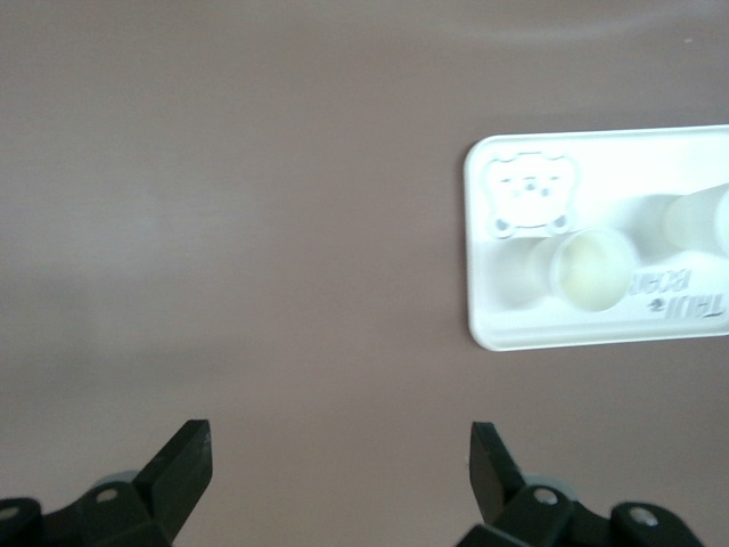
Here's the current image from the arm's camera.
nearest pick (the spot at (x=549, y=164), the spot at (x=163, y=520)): the spot at (x=163, y=520)
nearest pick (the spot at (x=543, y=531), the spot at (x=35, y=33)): the spot at (x=543, y=531)
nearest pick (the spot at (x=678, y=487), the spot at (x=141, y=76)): the spot at (x=141, y=76)
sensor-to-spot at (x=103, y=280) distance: 45.1 centimeters
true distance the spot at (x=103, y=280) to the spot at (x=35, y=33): 24.6 centimeters
